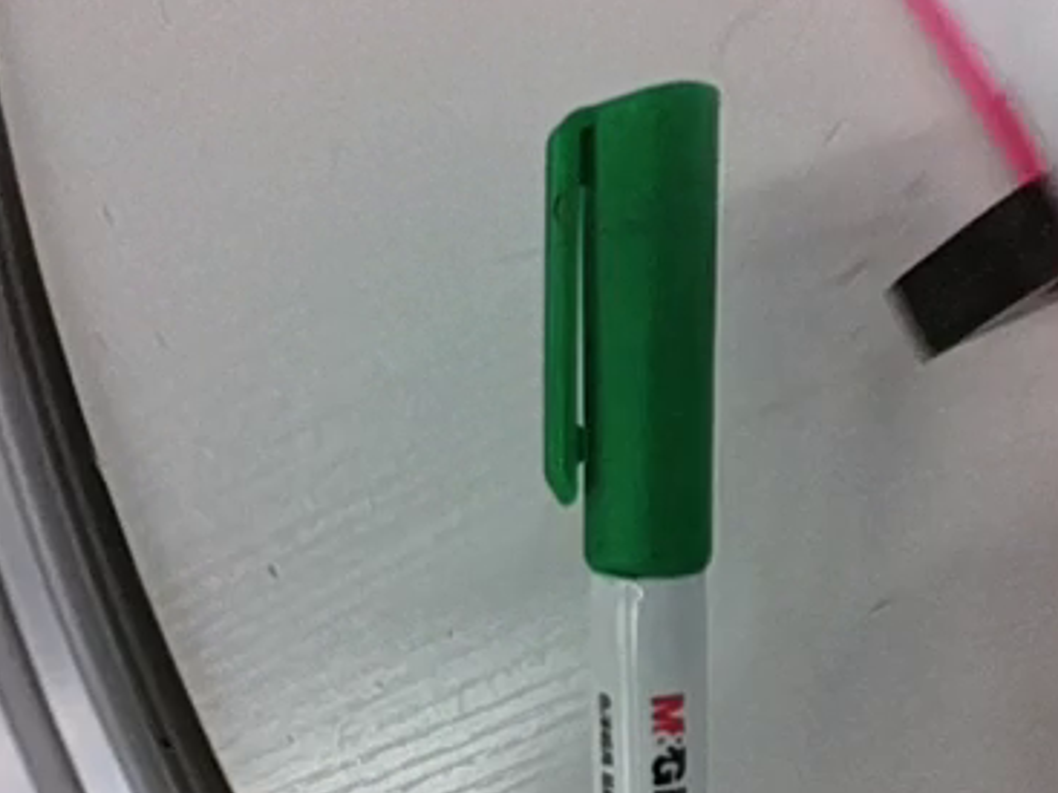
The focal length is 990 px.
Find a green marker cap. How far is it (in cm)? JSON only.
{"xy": [635, 162], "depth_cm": 7.6}
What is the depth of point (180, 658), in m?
0.152
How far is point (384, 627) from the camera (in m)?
0.153
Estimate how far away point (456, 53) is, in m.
0.156
